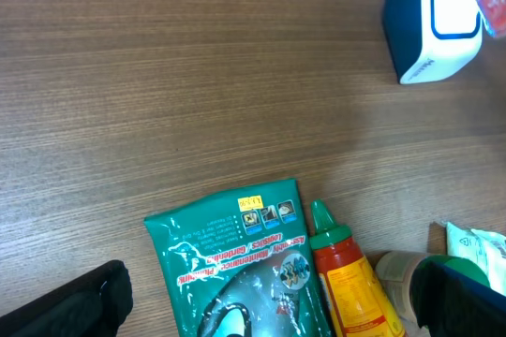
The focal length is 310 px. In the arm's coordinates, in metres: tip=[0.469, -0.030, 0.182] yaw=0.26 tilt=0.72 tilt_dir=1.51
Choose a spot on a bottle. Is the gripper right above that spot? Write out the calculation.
Bottle: pixel (362, 310)
Going straight down, the gripper lands at: (220, 250)
Offset right in the image ≈ 0.118 m
Offset up in the image ≈ -0.048 m
Image right, in the arm's axes = (cos(yaw), sin(yaw)) = (cos(0.26), sin(0.26)) = (0.966, 0.257)
Image up, in the arm's axes = (-sin(yaw), cos(yaw)) = (-0.257, 0.966)
Move = offset right × image right + offset up × image up = 0.118 × (0.966, 0.257) + (-0.048) × (-0.257, 0.966) = (0.126, -0.016) m
New position = tip + move = (0.469, -0.030) + (0.126, -0.016) = (0.595, -0.046) m
Distance to move = √(0.126² + (-0.016)²) = 0.127 m
Lined up (within 0.02 m)? 0.127 ≥ 0.02, so no
